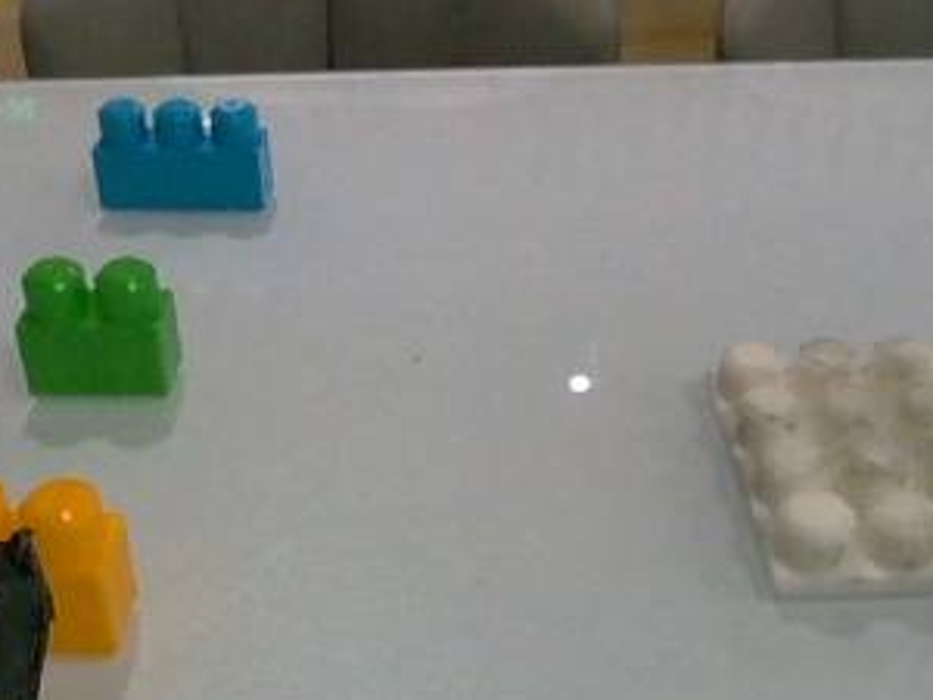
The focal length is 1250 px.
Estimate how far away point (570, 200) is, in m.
0.725
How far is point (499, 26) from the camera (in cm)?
101.4
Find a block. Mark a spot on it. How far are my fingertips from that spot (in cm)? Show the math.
Where the fingertips would meet: at (509, 521), depth ≈ 10.2 cm
Block: at (185, 163), depth ≈ 70.6 cm
Forward = object depth − fingertip depth = 70.6 − 10.2 = 60.4 cm
Right of the fingertips ≈ -13.1 cm
Down from the fingertips ≈ -7.6 cm
Distance = √(forward² + right² + down²) = √(60.4² + (-13.1)² + (-7.6)²) = 62.3 cm
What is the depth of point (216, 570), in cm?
46.7
